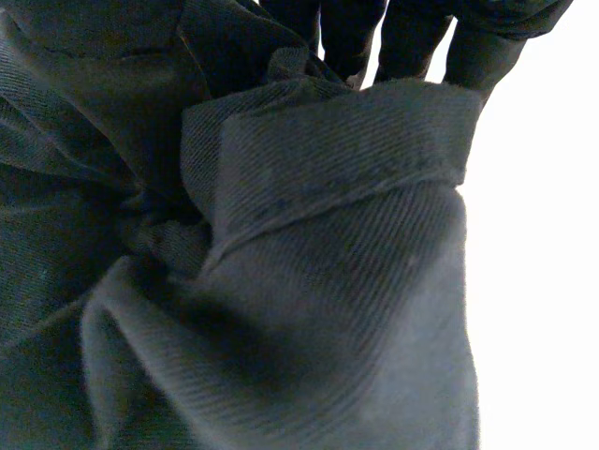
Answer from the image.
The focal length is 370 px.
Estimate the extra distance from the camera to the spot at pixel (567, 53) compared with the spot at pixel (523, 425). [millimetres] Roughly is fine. It's 127 millimetres deeper.
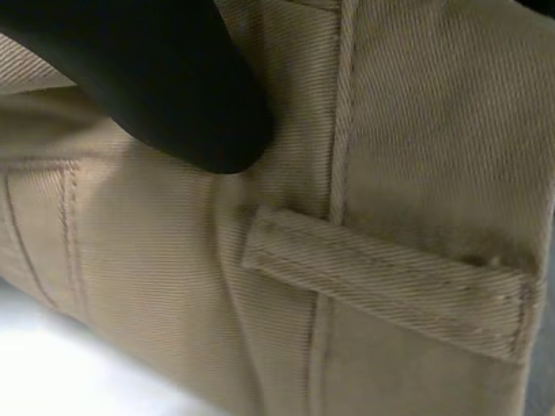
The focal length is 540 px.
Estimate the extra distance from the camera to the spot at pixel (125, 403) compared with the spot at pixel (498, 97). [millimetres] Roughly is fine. It's 47 millimetres deeper.
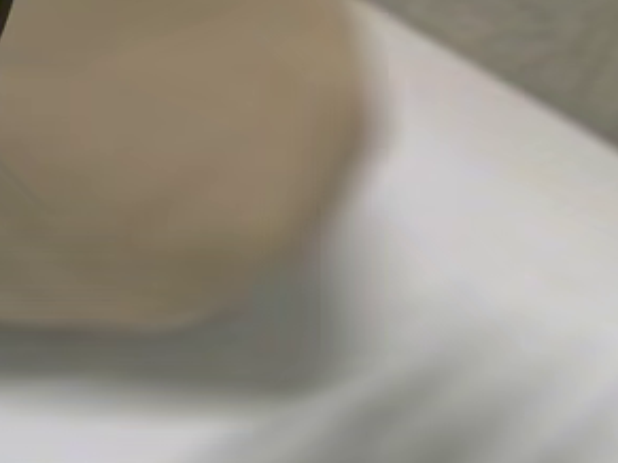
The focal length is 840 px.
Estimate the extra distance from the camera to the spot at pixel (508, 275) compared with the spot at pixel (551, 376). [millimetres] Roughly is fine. It's 60 millimetres deeper.
